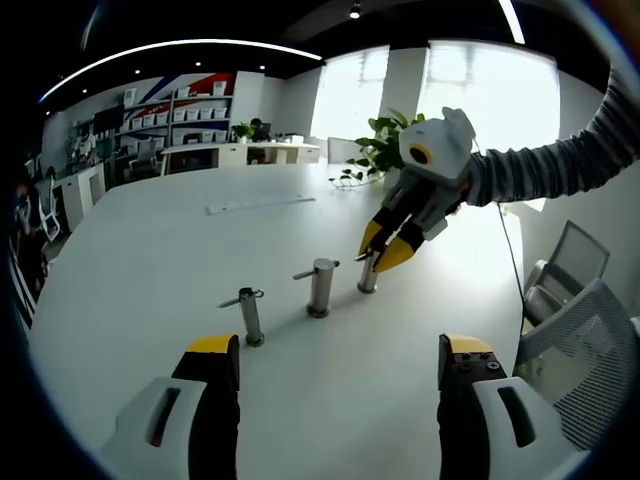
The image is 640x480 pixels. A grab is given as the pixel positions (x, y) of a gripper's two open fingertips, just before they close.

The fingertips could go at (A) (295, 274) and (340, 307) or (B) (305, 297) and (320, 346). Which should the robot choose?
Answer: A

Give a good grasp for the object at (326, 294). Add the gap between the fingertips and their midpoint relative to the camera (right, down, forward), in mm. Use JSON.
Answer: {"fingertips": [[285, 299], [342, 282]], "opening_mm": 68, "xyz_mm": [-18, 47, 212]}

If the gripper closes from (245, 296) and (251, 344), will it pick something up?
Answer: Yes

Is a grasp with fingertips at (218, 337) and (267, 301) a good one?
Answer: Yes

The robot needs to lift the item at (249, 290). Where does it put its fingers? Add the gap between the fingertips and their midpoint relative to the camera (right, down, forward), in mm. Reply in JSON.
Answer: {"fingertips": [[209, 327], [281, 311]], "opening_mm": 68, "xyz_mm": [-76, 65, 164]}

